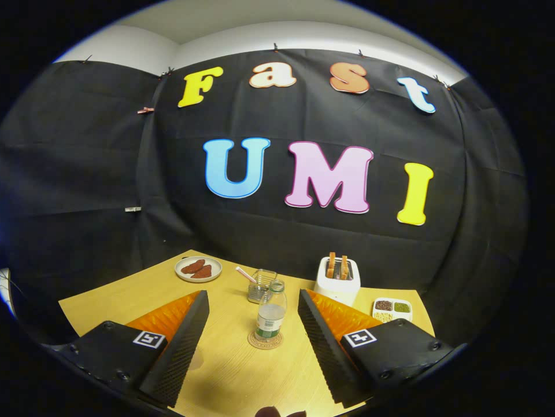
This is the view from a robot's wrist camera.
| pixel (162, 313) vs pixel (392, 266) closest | pixel (162, 313) |
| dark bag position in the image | dark bag not visible |
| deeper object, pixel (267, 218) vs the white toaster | pixel (267, 218) |
